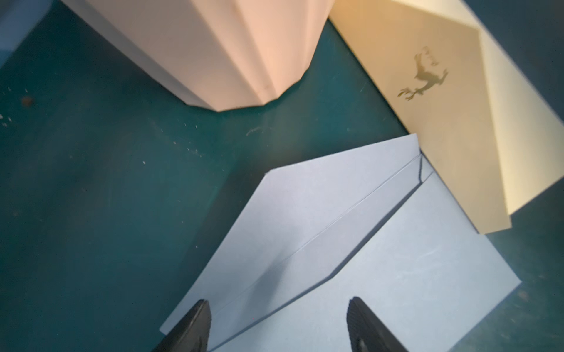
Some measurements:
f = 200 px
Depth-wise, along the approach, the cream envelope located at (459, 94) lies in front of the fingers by 76 millimetres.
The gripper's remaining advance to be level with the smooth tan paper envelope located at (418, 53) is 99 millimetres.
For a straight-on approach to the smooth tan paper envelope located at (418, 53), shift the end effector 96 millimetres right and 105 millimetres up.
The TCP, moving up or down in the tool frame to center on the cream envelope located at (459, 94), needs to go 82 millimetres up.
